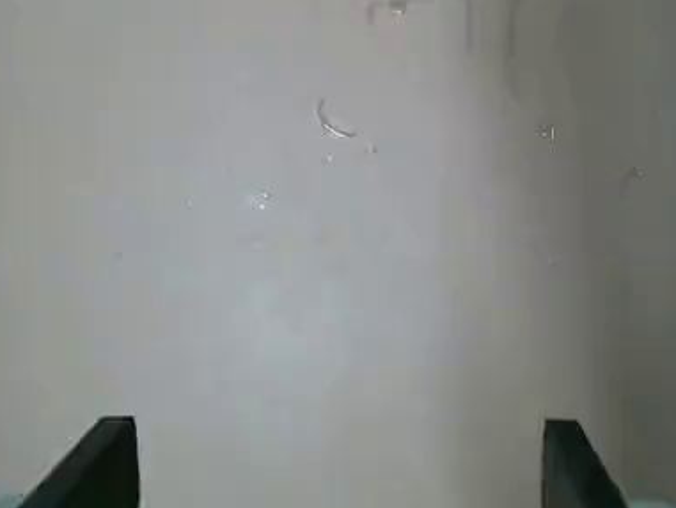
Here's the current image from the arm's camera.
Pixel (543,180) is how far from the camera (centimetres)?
roughly 51.6 centimetres
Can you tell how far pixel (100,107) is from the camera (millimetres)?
roughly 544 millimetres
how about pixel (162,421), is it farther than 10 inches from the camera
yes
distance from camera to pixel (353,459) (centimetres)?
roughly 60.2 centimetres
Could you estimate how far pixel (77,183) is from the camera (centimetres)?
roughly 56.4 centimetres
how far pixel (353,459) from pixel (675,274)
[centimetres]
roughly 30.5 centimetres
